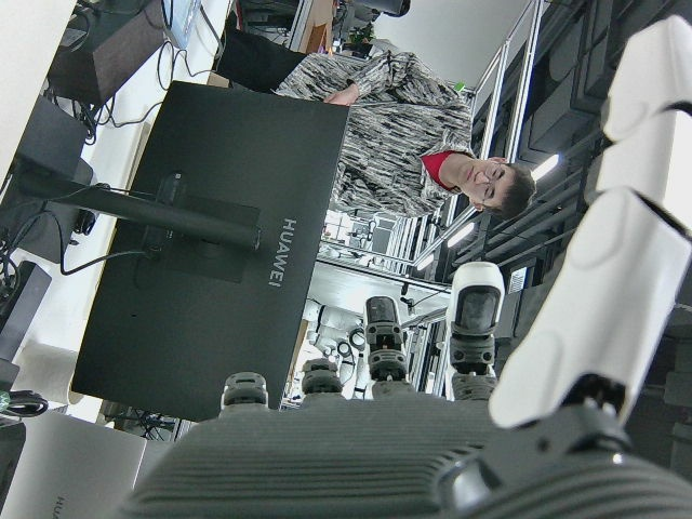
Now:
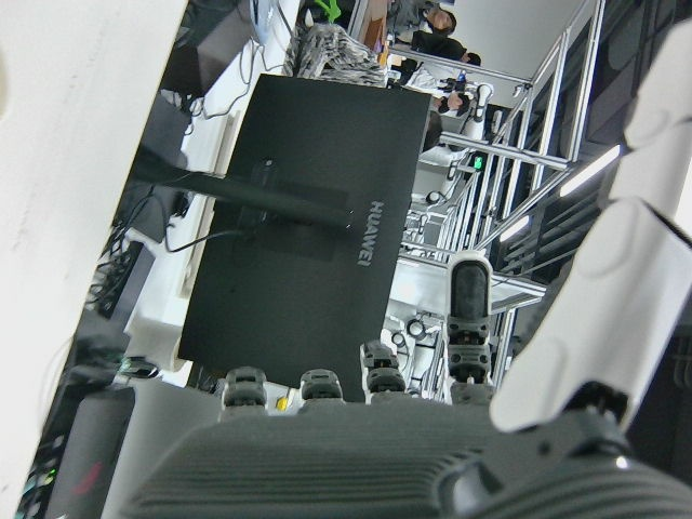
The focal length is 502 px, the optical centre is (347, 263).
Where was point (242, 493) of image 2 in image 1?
on the gripper
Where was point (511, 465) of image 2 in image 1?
on the gripper
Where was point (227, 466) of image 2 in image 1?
on the gripper
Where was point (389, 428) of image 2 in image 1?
on the gripper
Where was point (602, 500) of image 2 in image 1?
on the gripper
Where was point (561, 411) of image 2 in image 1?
on the gripper
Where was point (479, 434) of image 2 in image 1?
on the gripper
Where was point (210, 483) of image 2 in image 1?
on the gripper
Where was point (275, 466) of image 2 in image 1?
on the gripper
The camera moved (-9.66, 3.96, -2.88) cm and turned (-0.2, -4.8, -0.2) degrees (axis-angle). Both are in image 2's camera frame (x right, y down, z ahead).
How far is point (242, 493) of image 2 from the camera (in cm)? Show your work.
In image 1: it moves with the camera, so can't triangulate
Depth by eye ≈ 8.5 cm
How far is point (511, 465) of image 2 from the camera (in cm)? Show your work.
In image 1: it moves with the camera, so can't triangulate
Depth by eye ≈ 7.9 cm
